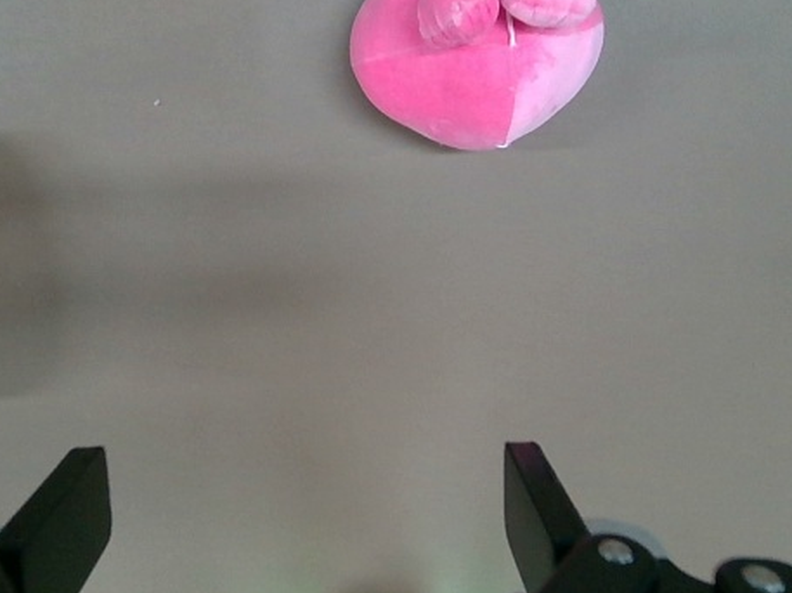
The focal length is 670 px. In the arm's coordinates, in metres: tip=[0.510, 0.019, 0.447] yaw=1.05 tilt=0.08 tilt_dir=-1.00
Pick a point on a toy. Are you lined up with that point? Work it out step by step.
Toy: at (479, 56)
Going straight down, the gripper lands at: (353, 184)
Gap right in the image ≈ 0.088 m
Gap up in the image ≈ 0.107 m
Image right, in the arm's axes = (cos(yaw), sin(yaw)) = (cos(1.05), sin(1.05)) = (0.498, 0.867)
Image up, in the arm's axes = (-sin(yaw), cos(yaw)) = (-0.867, 0.498)
Move = gap right × image right + gap up × image up = 0.088 × (0.498, 0.867) + 0.107 × (-0.867, 0.498) = (-0.049, 0.130) m
Target = tip + move = (0.510, 0.019) + (-0.049, 0.130) = (0.461, 0.149) m
Length of the move = √((-0.049)² + 0.130²) = 0.139 m
Lined up (within 0.02 m)? 0.139 ≥ 0.02, so no
